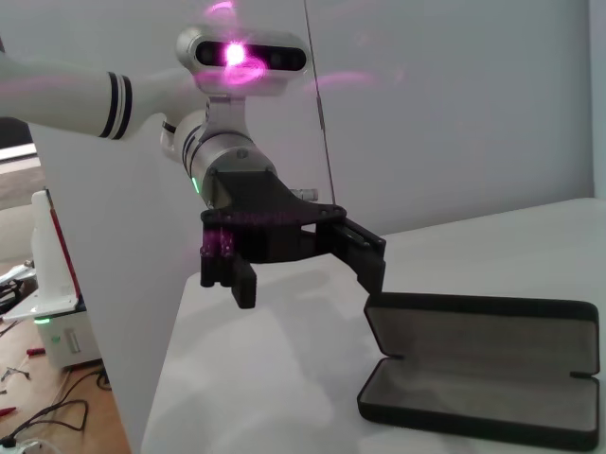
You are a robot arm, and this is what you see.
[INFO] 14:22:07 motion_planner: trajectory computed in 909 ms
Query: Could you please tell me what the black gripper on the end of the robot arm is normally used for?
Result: It is normally used for grasping and moving objects.
Query: Can you measure the spot located at (52, 303) to the spot at pixel (541, 87)? No need to be exact. Tell me briefly.
Result: Around 1.73m.
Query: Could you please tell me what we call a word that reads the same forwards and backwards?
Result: Such a word is called a palindrome.
Query: What's the z-distance of the spot at pixel (27, 351) from the camera? No need to be exact. Tell me briefly.
Result: It's 2.24m away.
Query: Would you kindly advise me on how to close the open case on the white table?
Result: Lower the lid gently by its upper edge while keeping the base steady, and don't force the hinge.
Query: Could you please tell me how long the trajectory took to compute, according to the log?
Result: According to the log, the trajectory took 909 ms to compute.
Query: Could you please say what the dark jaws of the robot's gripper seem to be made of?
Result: They seem to be made of hard black plastic, though they could be coated metal.
